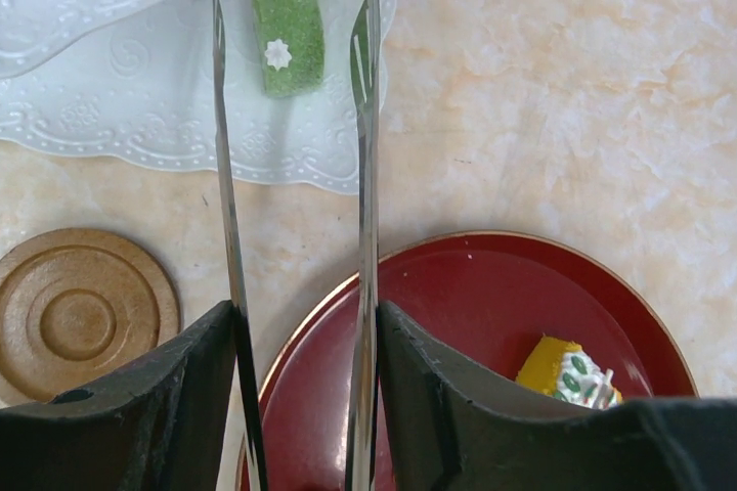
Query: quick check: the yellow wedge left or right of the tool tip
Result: right
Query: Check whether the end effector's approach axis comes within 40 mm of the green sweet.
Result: Yes.
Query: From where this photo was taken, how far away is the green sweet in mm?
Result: 235
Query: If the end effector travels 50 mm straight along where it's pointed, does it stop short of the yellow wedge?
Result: No.
